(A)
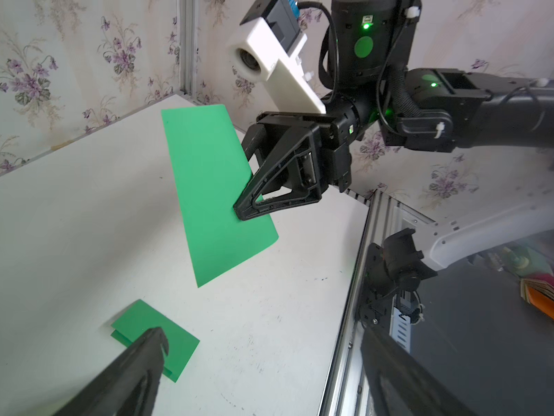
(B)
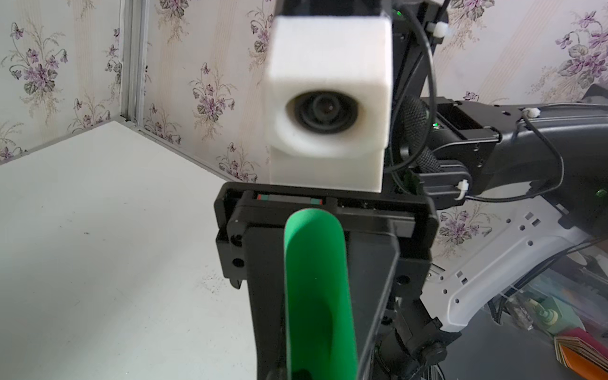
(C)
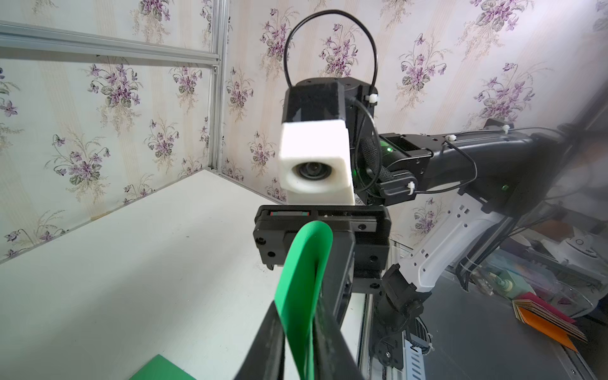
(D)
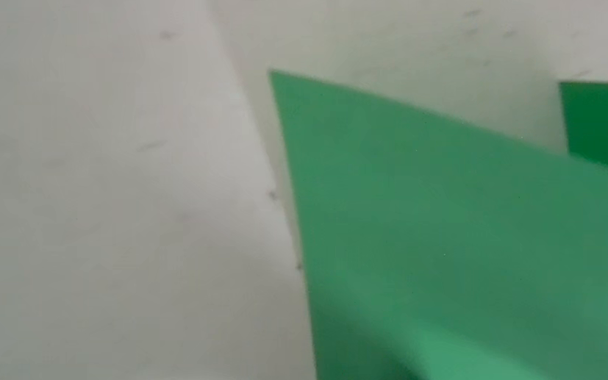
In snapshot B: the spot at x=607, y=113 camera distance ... 301 mm.
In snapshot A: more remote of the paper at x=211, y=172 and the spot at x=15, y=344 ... The spot at x=15, y=344.
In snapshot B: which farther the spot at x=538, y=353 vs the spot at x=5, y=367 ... The spot at x=538, y=353.
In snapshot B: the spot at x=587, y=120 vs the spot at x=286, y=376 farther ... The spot at x=587, y=120.
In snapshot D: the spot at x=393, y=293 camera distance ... 83 mm.
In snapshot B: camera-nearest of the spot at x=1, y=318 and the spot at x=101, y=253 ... The spot at x=1, y=318.
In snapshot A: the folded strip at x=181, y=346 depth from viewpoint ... 359 mm.
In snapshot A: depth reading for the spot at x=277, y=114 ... 228 mm.
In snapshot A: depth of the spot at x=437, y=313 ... 546 mm.
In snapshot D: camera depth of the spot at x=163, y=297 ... 78 mm.
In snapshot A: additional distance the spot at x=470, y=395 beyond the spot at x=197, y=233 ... 302 mm.
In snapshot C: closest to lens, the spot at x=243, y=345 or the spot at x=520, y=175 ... The spot at x=520, y=175.
